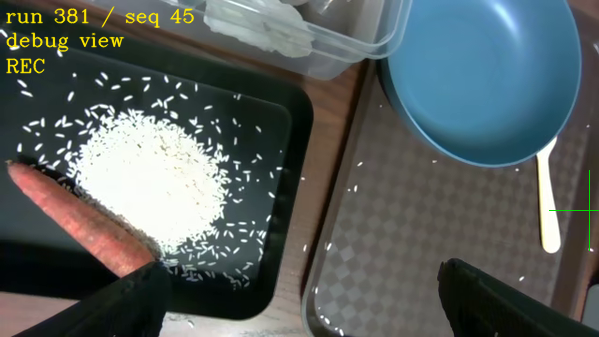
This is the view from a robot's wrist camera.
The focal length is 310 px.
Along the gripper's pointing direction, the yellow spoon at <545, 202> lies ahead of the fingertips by 214 mm.
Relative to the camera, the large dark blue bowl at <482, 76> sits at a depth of 319 mm.
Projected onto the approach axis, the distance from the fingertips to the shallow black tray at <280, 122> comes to 195 mm.
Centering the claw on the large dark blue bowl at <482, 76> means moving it 191 mm right and 20 mm up.
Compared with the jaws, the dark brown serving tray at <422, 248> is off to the right.
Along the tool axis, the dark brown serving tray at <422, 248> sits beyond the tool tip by 168 mm.
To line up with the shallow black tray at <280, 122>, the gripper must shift left.
